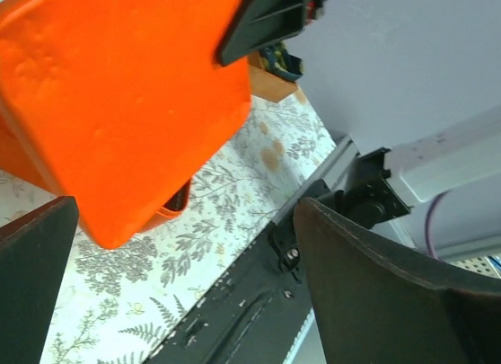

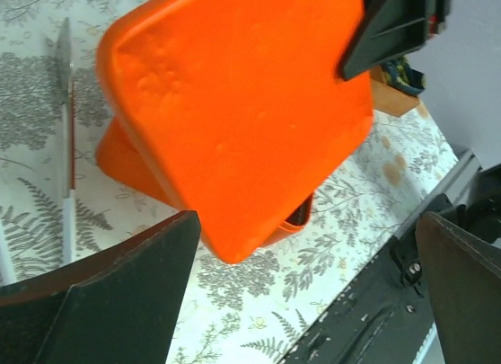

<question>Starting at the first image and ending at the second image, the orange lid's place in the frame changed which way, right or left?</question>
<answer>Right</answer>
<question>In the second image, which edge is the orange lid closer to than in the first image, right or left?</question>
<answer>Right</answer>
